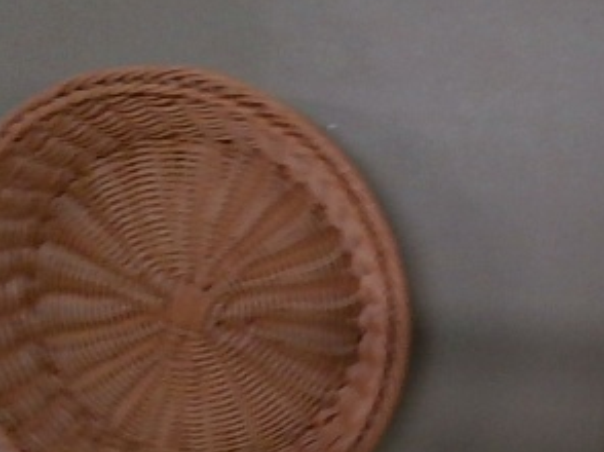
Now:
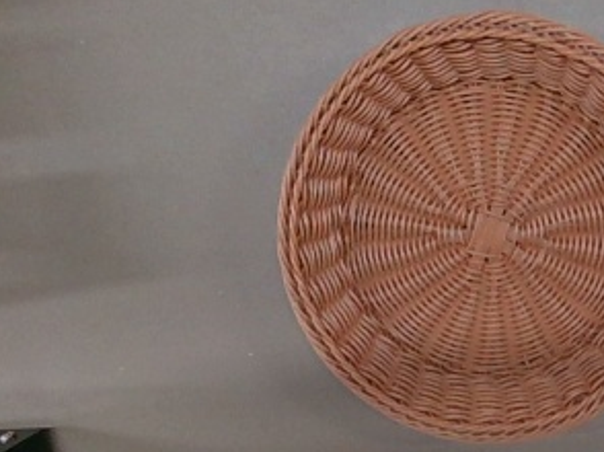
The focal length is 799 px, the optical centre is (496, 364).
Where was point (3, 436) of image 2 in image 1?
out of view
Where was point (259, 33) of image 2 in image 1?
out of view
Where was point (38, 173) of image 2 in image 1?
out of view
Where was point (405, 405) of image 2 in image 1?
out of view
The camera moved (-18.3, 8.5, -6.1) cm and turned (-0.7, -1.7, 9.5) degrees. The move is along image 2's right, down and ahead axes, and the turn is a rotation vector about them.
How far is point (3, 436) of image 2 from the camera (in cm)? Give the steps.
Same point in image 1: out of view, so can't triangulate
Depth ≈ 61.9 cm
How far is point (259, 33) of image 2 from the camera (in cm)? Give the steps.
Same point in image 1: out of view, so can't triangulate
Depth ≈ 57.0 cm
